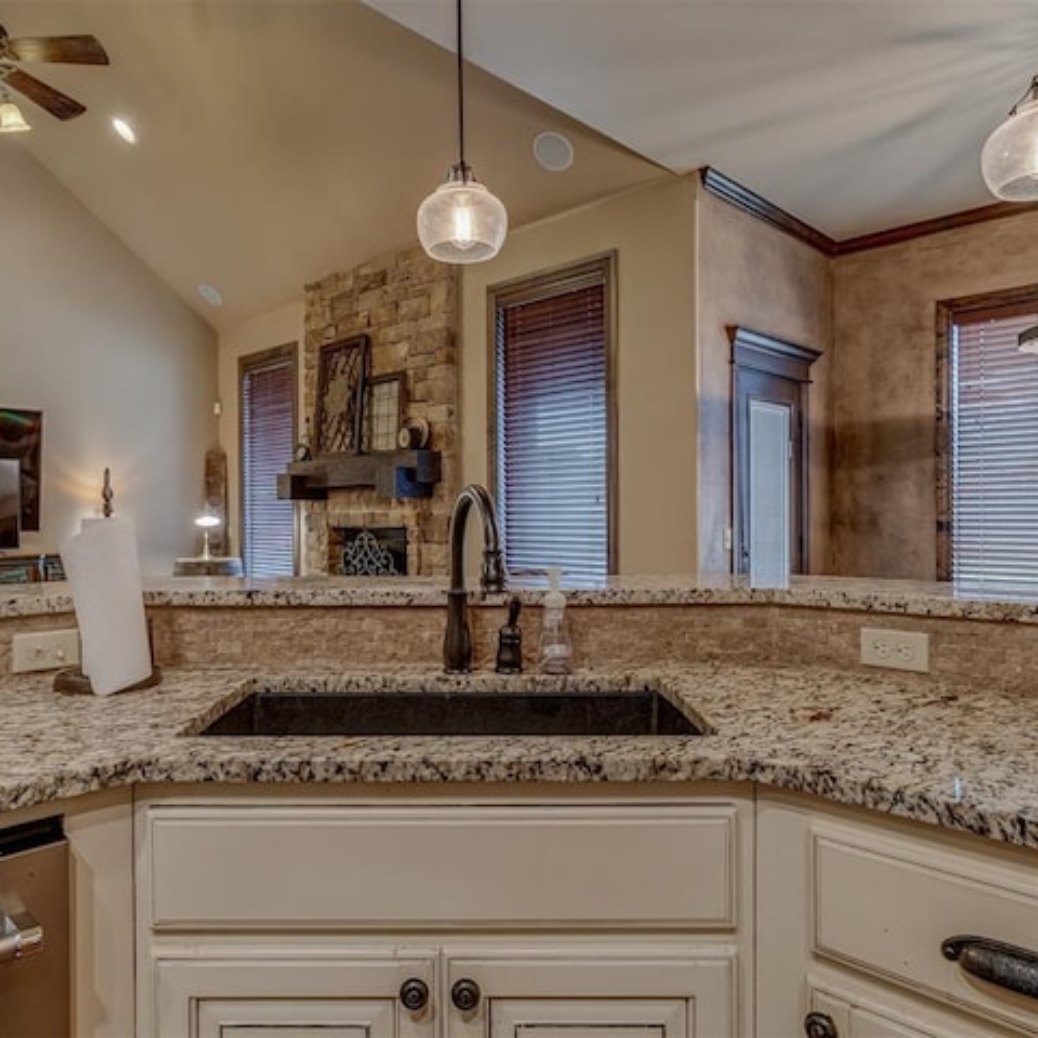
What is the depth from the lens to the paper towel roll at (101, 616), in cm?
138.1
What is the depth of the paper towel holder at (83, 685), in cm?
138.9
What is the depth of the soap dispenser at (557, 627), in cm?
152.1
